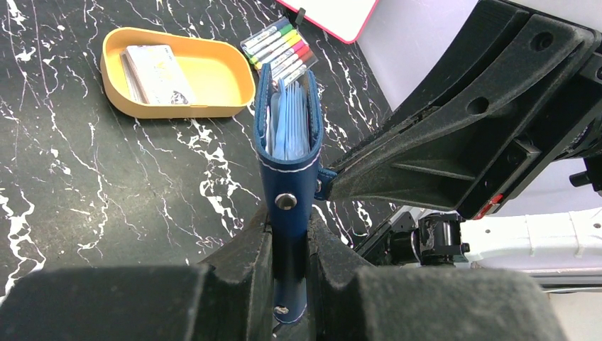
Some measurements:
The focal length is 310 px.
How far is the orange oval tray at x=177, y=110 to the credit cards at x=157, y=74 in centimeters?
5.5 cm
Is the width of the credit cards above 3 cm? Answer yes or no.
yes
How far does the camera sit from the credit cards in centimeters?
38.0 cm
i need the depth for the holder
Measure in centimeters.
8.8 cm
